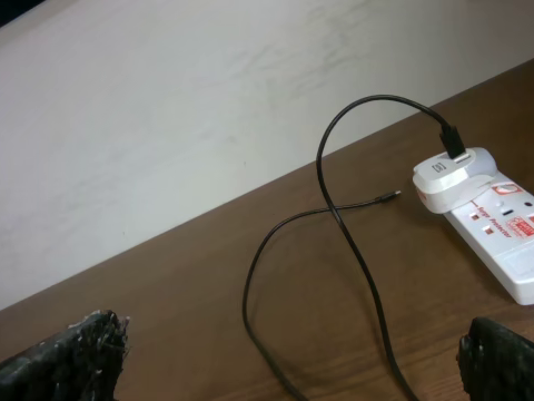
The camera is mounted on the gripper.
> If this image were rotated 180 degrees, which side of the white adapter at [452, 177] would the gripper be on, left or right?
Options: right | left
right
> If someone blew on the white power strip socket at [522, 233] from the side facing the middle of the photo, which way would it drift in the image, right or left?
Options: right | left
right
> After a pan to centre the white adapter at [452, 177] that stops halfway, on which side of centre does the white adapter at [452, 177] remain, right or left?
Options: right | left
right
